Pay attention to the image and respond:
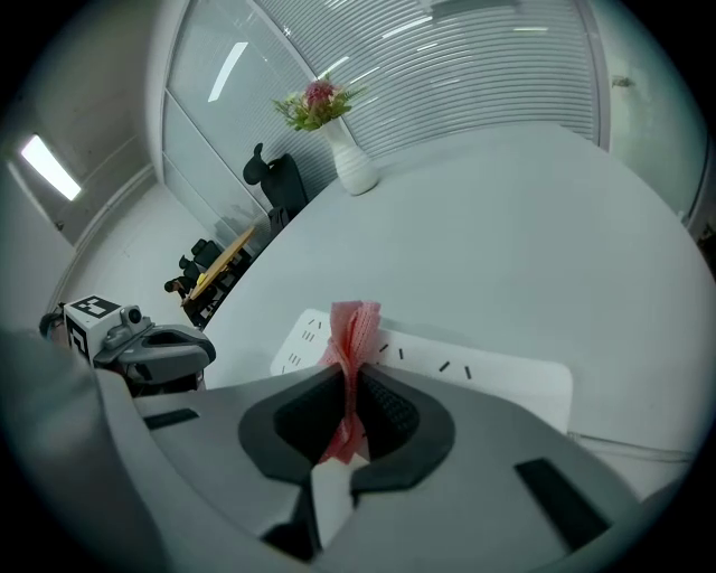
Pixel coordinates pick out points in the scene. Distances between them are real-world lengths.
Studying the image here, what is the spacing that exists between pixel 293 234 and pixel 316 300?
36.1 cm

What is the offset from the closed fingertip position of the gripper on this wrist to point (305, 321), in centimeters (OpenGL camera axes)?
(-4.5, 1.2, -6.7)

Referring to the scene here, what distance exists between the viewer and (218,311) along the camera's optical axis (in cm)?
47.7

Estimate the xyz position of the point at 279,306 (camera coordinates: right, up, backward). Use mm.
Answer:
(-135, -42, -286)

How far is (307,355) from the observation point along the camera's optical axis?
0.145 meters

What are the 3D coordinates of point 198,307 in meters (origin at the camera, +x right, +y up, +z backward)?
(-2.907, -0.453, -2.468)

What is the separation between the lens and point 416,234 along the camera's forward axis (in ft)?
0.729

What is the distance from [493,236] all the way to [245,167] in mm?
1330

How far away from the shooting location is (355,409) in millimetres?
96

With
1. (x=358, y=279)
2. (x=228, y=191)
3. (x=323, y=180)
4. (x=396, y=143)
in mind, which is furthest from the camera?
(x=228, y=191)

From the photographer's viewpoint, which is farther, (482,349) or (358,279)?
(358,279)

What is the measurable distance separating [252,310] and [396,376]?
0.351 m

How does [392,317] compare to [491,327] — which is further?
[392,317]

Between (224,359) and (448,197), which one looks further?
(224,359)

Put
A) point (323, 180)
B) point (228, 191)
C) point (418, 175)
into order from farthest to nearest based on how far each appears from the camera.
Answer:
1. point (228, 191)
2. point (323, 180)
3. point (418, 175)

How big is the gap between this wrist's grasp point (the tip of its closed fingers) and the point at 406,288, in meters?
0.105

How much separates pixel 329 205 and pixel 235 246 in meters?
1.419

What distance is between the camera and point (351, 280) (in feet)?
0.753

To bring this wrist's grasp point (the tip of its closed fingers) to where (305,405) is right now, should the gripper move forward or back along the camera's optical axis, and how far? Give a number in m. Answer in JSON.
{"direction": "back", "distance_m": 0.041}

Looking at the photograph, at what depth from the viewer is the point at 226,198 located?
1.499m

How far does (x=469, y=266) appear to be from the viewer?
0.495 ft

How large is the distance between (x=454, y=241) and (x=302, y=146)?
3.507ft

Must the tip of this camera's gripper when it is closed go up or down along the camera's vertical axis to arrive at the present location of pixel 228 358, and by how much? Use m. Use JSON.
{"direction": "down", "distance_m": 0.095}

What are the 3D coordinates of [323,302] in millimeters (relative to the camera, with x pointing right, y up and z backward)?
(-43, -27, -229)

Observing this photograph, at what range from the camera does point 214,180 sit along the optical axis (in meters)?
1.318

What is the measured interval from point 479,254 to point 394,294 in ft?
0.330

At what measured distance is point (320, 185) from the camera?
39.68 inches
